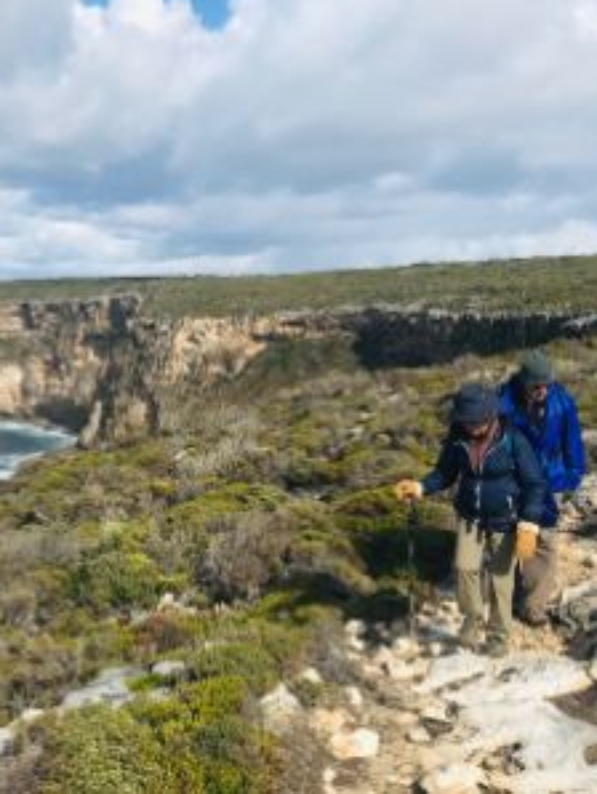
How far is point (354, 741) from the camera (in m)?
6.438
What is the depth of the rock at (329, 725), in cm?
677.3
